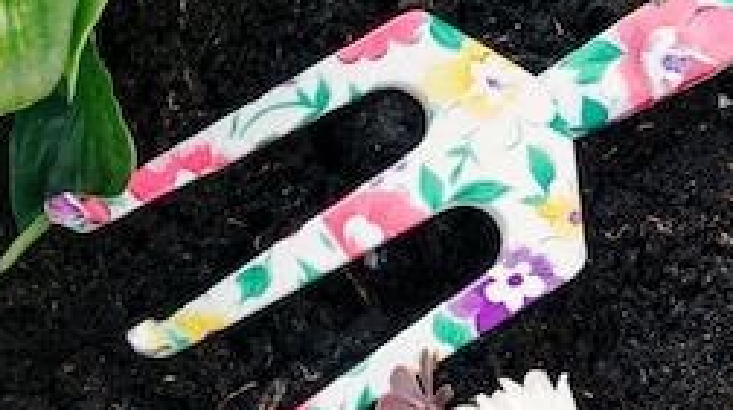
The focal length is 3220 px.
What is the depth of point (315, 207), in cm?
73.6
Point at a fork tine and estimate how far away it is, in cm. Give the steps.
Pixel: (269, 117)
Opposite edges: (59, 225), (446, 27)
Size in pixels = √((446 - 59)² + (225 - 27)²) = 435 px
Physical size ≈ 9.7 cm
Depth = focal length · physical size / size in pixels = 3220 · 9.7 / 435 = 71.8 cm
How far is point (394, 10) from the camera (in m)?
0.733
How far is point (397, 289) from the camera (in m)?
0.735
